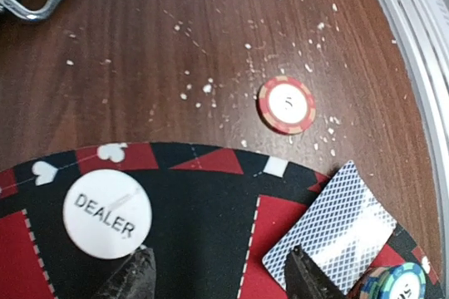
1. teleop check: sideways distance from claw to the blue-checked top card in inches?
3.0 inches to the right
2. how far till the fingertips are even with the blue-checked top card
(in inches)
around 1.8 inches
